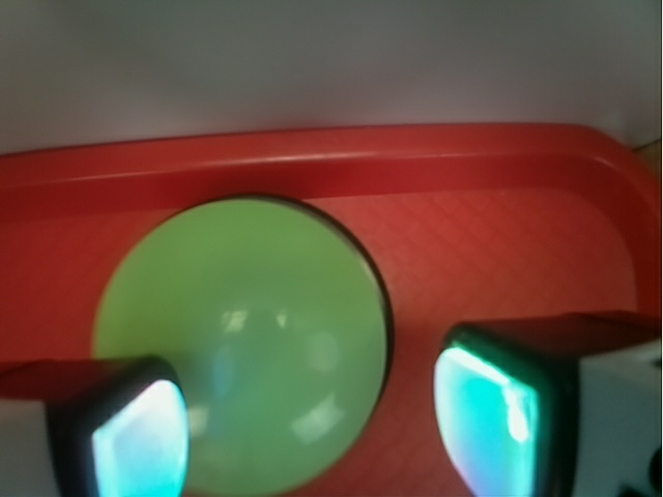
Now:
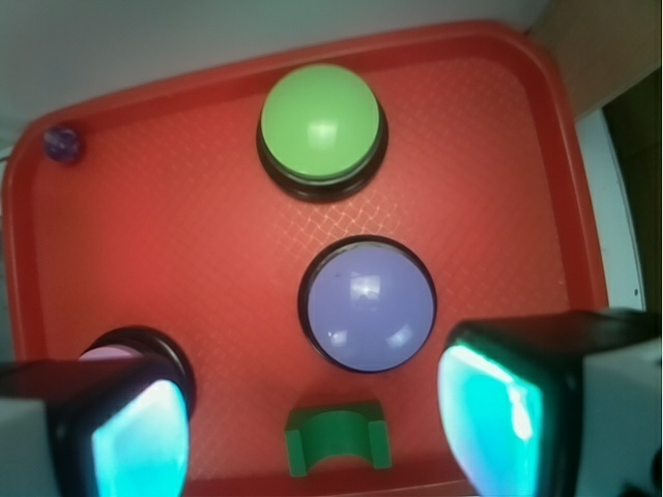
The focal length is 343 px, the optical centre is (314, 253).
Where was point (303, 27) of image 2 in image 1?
[224, 91]
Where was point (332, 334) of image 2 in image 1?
out of view
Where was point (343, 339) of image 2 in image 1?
out of view
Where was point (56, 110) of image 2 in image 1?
out of view
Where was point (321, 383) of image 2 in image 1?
out of view
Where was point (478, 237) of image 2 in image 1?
out of view
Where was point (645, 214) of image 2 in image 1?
out of view
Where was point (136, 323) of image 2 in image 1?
out of view
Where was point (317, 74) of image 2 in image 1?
[243, 214]
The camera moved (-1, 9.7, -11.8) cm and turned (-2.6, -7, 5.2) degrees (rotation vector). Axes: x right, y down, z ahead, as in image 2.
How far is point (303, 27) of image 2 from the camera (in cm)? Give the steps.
Same point in image 1: (224, 91)
Lens distortion: too large to triangulate
Depth ~ 20.8 cm
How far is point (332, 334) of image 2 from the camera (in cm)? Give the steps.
Same point in image 1: out of view, so can't triangulate
Depth ~ 19.4 cm
